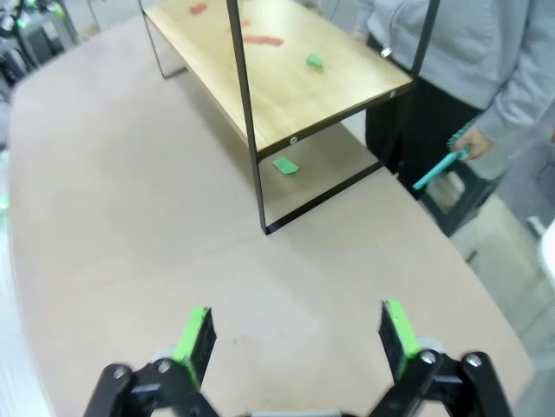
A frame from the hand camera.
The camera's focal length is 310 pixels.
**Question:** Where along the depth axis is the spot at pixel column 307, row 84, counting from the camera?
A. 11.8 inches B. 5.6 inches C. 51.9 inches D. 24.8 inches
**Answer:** A

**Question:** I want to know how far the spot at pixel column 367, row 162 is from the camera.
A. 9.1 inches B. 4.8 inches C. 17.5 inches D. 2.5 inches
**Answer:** C

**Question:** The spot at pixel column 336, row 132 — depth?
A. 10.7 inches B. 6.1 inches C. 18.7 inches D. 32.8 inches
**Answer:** C

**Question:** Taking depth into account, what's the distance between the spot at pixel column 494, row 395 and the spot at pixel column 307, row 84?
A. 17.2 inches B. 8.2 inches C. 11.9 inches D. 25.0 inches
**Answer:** C

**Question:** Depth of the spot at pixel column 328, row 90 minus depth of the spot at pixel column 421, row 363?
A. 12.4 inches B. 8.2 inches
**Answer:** B

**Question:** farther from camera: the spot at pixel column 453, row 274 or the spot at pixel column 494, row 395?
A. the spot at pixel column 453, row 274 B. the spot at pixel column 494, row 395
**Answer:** A

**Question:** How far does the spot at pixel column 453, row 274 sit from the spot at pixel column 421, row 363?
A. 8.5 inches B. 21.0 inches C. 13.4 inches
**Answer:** C

